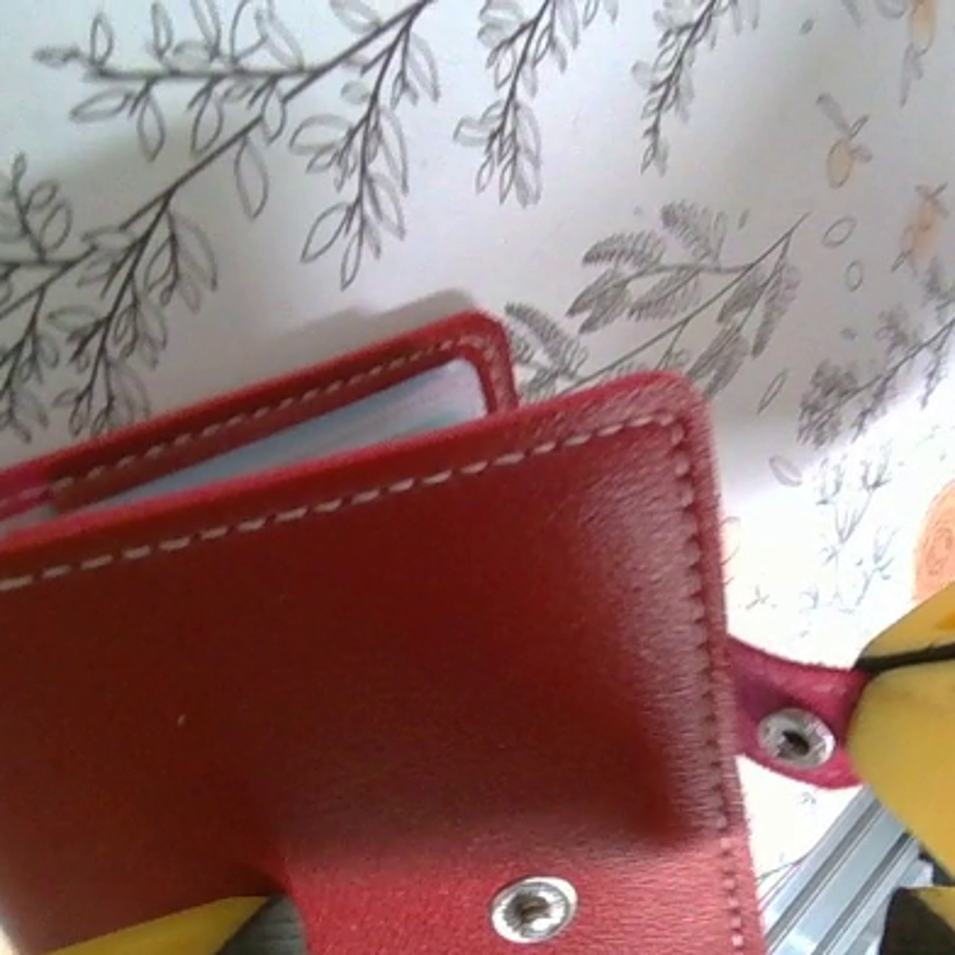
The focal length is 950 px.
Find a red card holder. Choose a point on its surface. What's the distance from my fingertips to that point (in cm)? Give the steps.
Where the fingertips would meet: pixel (591, 933), depth ≈ 9.4 cm
Red card holder: pixel (400, 680), depth ≈ 8.5 cm
Forward = object depth - fingertip depth = 8.5 - 9.4 = -0.9 cm
Right of the fingertips ≈ -1.7 cm
Down from the fingertips ≈ -2.6 cm
Straight-line distance = √(forward² + right² + down²) = √((-0.9)² + (-1.7)² + (-2.6)²) = 3.2 cm
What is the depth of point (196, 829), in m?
0.087
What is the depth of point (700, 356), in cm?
16.2
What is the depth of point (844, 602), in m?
0.226
